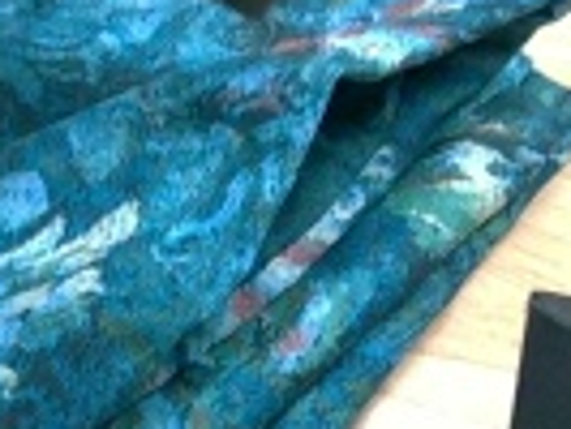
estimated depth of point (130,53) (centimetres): 21.3
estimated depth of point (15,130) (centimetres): 19.5
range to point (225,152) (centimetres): 16.2
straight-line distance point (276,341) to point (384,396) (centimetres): 2.4
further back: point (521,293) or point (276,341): point (521,293)
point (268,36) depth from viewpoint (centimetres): 20.9
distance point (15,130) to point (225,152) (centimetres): 5.7
